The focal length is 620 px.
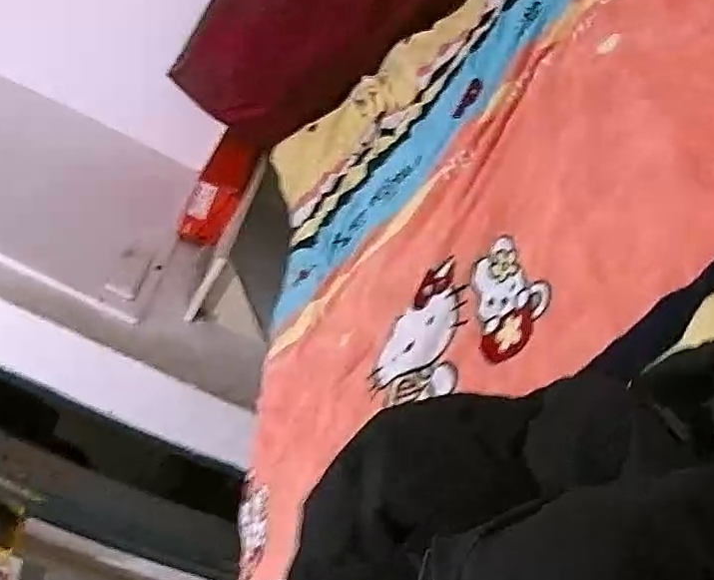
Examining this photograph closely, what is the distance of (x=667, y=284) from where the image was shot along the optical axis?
1.241 feet

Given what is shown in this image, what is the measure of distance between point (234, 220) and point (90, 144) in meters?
0.61

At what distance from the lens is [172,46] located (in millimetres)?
1654

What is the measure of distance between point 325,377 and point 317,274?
0.39 meters

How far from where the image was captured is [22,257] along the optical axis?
139.2cm

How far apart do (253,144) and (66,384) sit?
2.623ft

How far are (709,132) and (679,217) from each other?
0.272 ft

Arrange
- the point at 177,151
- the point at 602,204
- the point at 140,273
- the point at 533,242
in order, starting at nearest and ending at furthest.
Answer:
the point at 602,204, the point at 533,242, the point at 140,273, the point at 177,151

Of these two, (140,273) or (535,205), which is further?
(140,273)

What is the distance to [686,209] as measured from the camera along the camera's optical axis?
392 millimetres

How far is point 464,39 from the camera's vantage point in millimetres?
1134

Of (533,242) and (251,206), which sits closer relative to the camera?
(533,242)

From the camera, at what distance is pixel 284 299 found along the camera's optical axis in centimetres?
135.4

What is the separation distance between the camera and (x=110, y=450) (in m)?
2.49

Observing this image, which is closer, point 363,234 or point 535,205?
point 535,205

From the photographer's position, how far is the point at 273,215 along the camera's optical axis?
5.385ft

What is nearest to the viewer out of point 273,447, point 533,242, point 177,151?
point 533,242

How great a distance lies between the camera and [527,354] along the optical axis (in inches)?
19.42

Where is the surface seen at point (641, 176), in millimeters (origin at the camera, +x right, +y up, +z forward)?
(224, 101, 459)

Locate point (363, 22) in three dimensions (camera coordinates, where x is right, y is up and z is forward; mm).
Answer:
(-15, 652, 1404)

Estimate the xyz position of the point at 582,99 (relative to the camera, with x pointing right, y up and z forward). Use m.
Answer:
(0.229, 0.215, 0.613)

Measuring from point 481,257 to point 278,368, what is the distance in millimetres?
601

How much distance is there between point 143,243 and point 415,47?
2.832 ft
